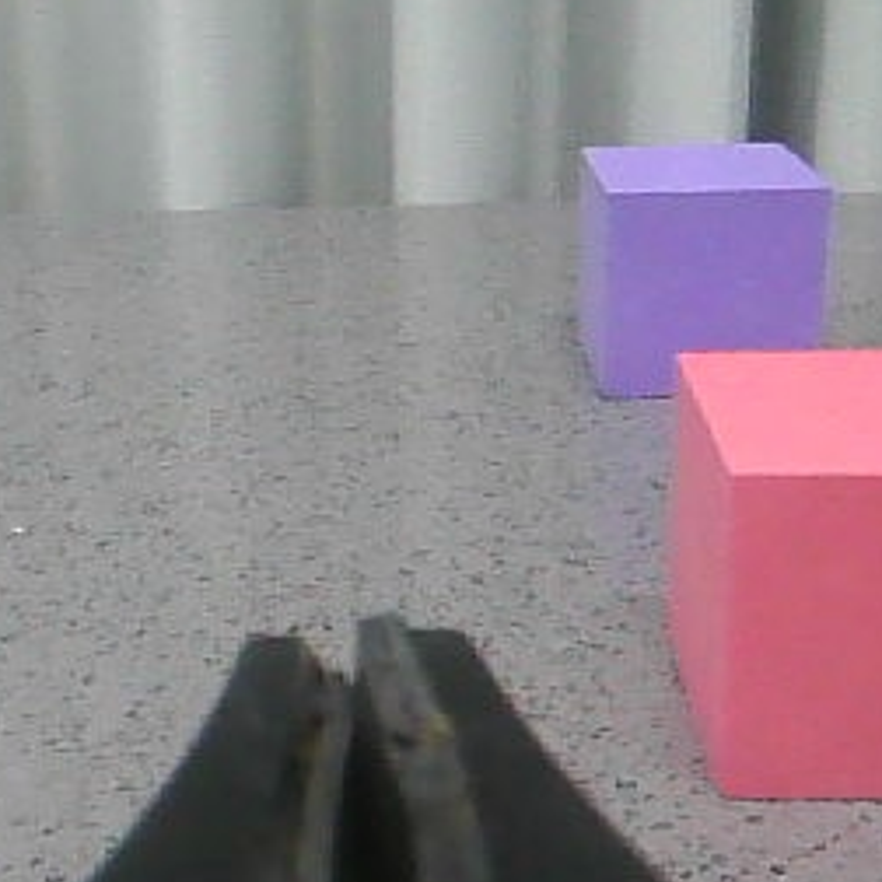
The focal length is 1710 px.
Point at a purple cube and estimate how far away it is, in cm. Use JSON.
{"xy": [705, 232], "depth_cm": 46.8}
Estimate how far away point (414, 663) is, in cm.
11.3
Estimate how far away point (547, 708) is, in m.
0.326
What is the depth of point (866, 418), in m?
0.298
